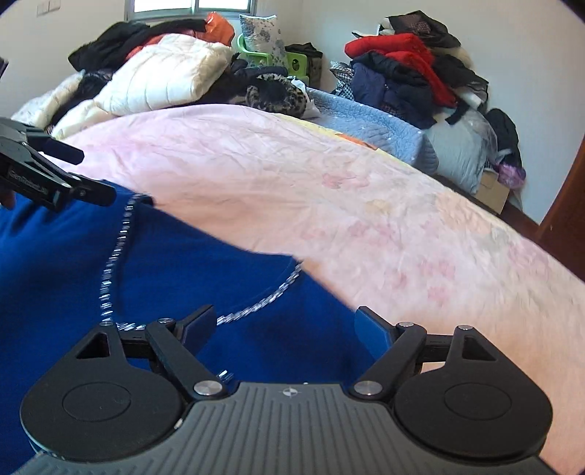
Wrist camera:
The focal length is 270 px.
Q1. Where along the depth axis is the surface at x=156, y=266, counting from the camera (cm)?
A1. The surface at x=156, y=266 appears at a camera distance of 20.5cm.

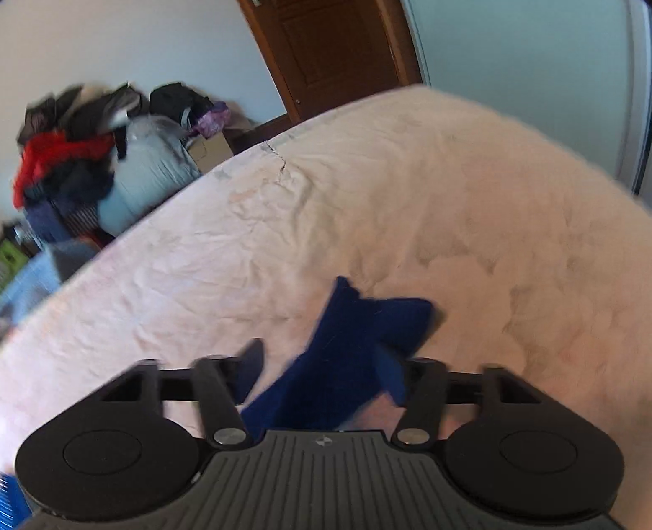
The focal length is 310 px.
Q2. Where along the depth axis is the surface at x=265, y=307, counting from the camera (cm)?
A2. The surface at x=265, y=307 appears at a camera distance of 20.8cm.

